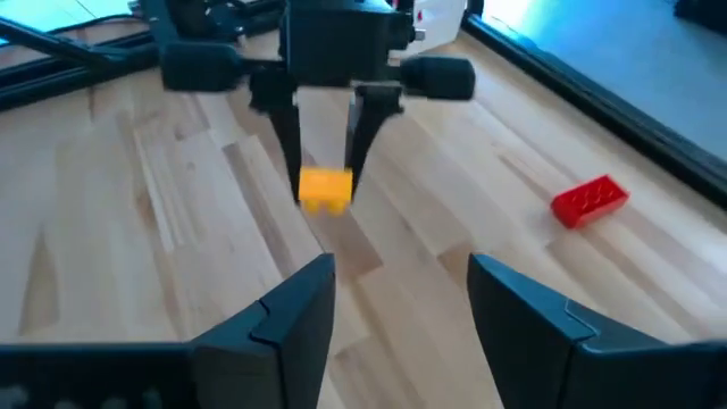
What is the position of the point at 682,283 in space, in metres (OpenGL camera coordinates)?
(0.278, -0.069, -0.325)

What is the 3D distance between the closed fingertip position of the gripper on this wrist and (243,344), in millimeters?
60

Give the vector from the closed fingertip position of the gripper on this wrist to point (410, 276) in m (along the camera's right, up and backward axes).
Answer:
(0.026, -0.046, -0.227)

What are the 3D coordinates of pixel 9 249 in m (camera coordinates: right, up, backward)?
(-0.357, -0.043, -0.361)

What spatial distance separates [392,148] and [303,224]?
5.59 inches

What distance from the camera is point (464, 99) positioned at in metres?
0.274

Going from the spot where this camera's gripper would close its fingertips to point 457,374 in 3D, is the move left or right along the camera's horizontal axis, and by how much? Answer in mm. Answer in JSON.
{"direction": "right", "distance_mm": 57}

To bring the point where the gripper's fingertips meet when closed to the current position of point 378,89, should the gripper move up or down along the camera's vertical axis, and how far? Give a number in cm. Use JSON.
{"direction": "up", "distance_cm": 10.0}

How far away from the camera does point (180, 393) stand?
3.7 cm

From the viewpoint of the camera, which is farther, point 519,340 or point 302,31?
point 302,31

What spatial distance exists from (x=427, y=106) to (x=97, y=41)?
55.8cm

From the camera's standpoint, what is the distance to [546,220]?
1.210ft

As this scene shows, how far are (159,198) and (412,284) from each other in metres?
0.286

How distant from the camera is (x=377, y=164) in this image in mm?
421

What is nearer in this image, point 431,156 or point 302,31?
point 302,31

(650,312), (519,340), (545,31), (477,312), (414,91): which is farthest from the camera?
(545,31)

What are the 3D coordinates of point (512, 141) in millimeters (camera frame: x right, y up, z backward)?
(170, 77, -437)

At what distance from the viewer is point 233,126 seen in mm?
465

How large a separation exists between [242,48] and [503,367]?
2.015 ft

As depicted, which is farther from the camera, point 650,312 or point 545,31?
point 545,31

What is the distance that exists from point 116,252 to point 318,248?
0.198 metres

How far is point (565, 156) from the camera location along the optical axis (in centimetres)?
42.1

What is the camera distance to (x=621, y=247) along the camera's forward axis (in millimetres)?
349

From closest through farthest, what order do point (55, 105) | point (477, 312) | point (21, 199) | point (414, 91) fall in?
point (477, 312) → point (414, 91) → point (21, 199) → point (55, 105)

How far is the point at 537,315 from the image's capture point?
6.8cm

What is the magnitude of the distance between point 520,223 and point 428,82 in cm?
18.4

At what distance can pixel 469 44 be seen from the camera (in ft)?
1.857
